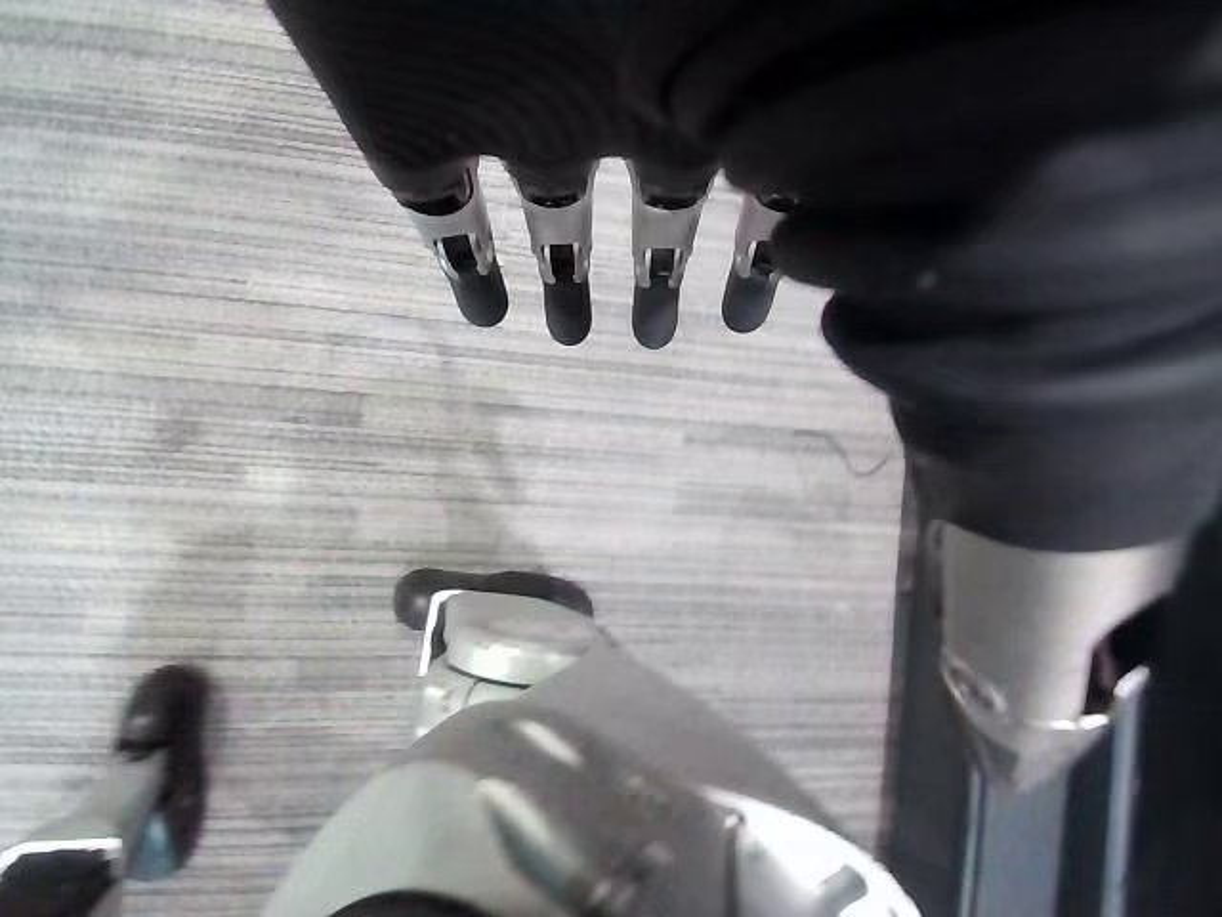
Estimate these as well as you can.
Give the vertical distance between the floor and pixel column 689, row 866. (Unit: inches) 17.7
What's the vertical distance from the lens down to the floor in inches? 23.4
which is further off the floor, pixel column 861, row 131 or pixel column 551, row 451 pixel column 861, row 131
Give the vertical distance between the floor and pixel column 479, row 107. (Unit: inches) 20.3
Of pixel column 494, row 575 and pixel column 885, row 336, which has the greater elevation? pixel column 885, row 336
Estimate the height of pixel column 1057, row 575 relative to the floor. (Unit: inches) 20.9
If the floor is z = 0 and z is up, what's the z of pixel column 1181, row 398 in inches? 21.6
